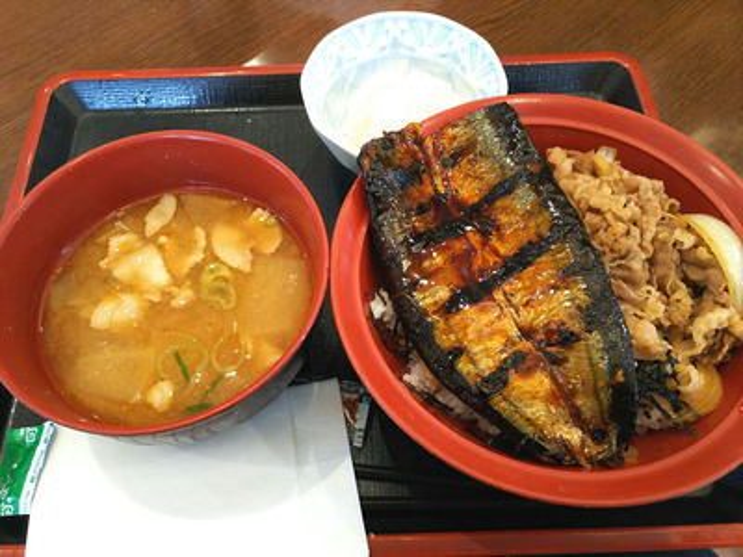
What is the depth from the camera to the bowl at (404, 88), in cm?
31.1
